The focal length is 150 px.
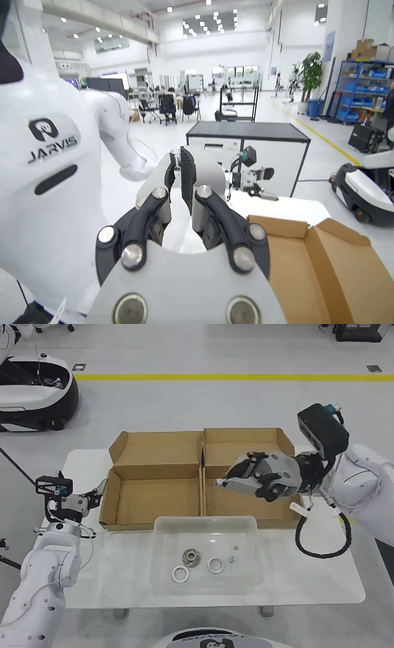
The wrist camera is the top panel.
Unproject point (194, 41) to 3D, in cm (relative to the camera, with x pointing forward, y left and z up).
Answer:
(596.1, -25.4, 472.5)

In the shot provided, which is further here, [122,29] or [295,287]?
[122,29]

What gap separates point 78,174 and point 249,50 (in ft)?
24.714

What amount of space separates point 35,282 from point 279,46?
25.728 ft

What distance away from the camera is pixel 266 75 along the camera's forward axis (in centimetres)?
602.7

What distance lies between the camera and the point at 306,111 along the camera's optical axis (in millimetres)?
4190

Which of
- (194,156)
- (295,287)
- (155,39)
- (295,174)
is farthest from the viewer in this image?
(155,39)

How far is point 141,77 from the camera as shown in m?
6.065

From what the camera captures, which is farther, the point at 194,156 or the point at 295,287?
the point at 295,287

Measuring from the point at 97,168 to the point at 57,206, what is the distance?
9.5 cm

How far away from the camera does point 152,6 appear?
17.922ft

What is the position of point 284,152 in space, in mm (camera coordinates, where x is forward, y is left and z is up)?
(862, -573, 18)

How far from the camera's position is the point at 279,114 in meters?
4.470

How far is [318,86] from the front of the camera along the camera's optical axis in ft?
12.296

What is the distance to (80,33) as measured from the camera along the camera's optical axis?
494.4 cm

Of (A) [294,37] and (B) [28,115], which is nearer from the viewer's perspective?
(B) [28,115]

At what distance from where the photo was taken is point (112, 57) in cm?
561.4

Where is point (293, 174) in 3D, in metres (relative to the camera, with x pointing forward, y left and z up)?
(0.909, -0.668, -0.118)

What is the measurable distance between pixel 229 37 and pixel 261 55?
1.477 metres

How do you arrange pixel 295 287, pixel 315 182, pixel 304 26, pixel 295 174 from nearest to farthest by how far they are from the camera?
pixel 295 287 < pixel 295 174 < pixel 315 182 < pixel 304 26

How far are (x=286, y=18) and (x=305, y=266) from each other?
777.6 centimetres

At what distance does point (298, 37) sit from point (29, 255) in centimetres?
780.8

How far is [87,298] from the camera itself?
1.026 feet
